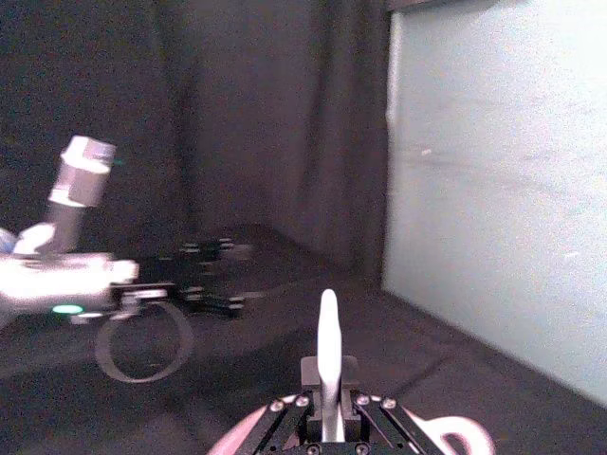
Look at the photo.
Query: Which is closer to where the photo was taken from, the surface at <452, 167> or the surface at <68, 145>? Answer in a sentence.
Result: The surface at <68, 145> is closer to the camera.
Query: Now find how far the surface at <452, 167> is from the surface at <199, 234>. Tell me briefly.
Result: Close to 56.0 centimeters.
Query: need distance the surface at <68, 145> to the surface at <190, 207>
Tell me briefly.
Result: roughly 25.0 centimeters
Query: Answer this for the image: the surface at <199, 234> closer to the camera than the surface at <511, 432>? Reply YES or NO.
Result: NO.
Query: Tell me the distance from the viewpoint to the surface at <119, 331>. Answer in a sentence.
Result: It's roughly 48.4 centimeters from the lens.
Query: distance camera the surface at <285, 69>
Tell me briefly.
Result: About 78.4 centimeters from the camera.
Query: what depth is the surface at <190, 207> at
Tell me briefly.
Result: 80.9 centimeters.
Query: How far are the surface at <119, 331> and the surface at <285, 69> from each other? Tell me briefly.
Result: Roughly 59.3 centimeters in a straight line.
